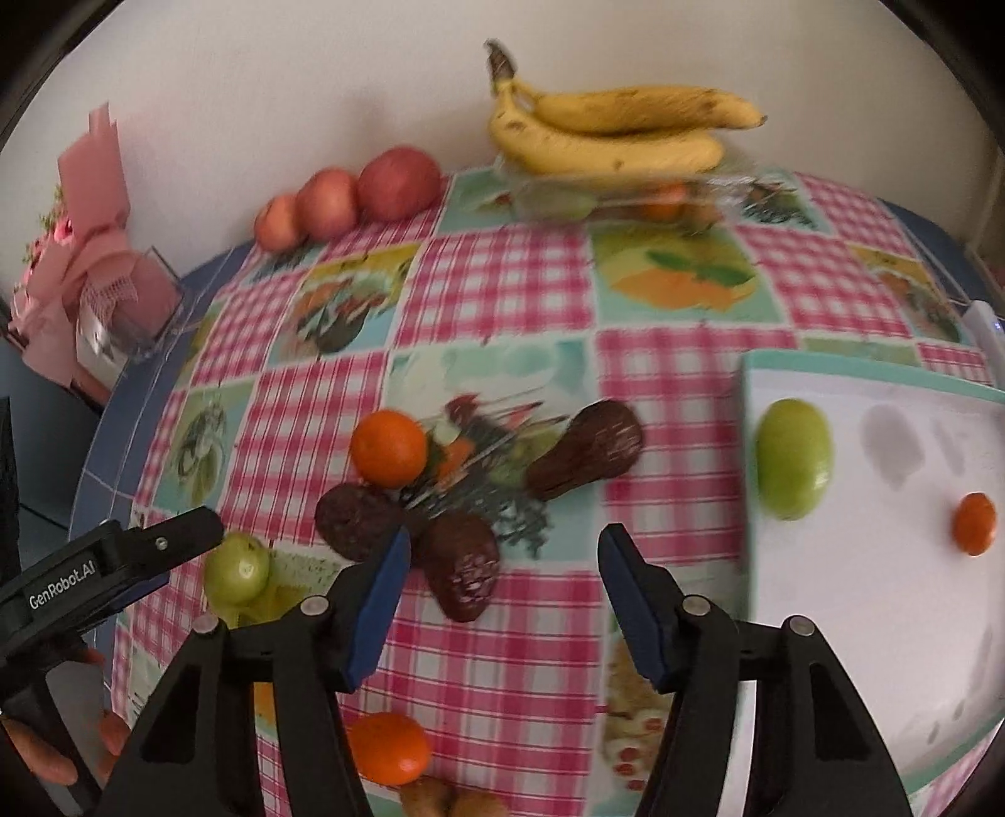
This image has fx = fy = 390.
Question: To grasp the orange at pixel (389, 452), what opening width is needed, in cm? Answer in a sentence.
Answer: My estimate is 3.7cm.

